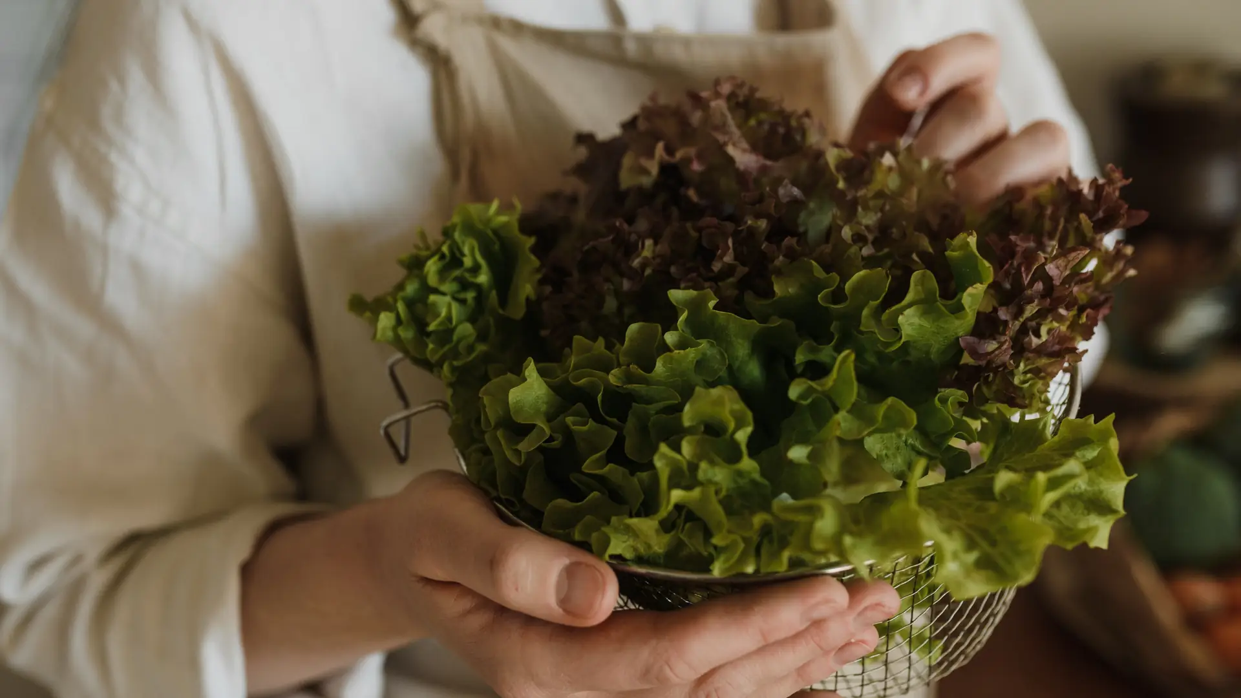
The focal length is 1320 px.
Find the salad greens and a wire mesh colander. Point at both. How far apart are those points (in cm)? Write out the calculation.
Salad greens: pixel (774, 354), depth: about 43.1 cm
Wire mesh colander: pixel (902, 638), depth: about 50.7 cm
Offset in the image plane: about 12.5 cm
Depth offset = 50.7 - 43.1 = 7.6 cm
Total distance = sqrt(offset in the image plane^2 + depth offset^2) = sqrt(12.5^2 + 7.6^2) = 14.6 cm
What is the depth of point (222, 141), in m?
0.53
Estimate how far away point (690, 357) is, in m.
0.40
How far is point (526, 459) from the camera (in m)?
0.42
